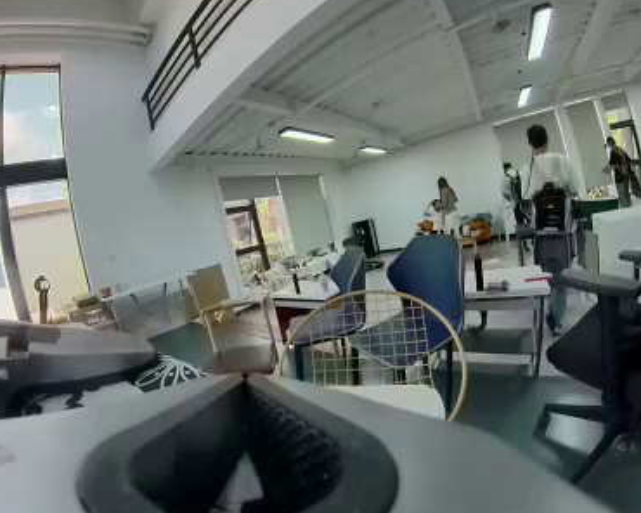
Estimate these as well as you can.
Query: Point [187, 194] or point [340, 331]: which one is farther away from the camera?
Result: point [187, 194]
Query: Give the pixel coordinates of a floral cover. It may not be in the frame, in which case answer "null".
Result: null
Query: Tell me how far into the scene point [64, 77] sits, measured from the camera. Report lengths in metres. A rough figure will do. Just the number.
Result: 1.9
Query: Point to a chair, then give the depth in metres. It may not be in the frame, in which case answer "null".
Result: [378, 333], 1.2 metres
